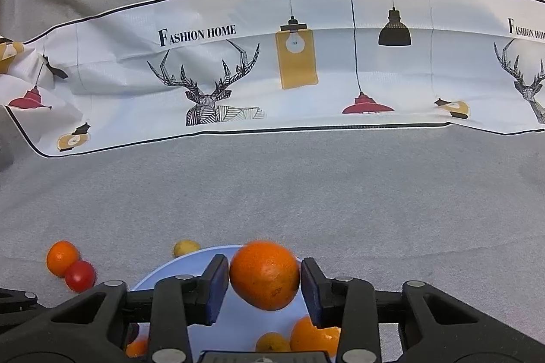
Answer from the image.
**Who's closer to the camera, the yellow-brown round fruit at (271, 341) or the orange at (264, 271)? Answer in a sentence.**
Of the yellow-brown round fruit at (271, 341) and the orange at (264, 271), the lower depth value goes to the orange.

**Does the orange at (264, 271) stretch wider than 2 inches?**
no

**How far does the yellow-brown round fruit at (271, 341) sit from the orange at (264, 271)? Answer in a sentence.**
Measured point to point, the orange at (264, 271) and the yellow-brown round fruit at (271, 341) are 4.6 inches apart.

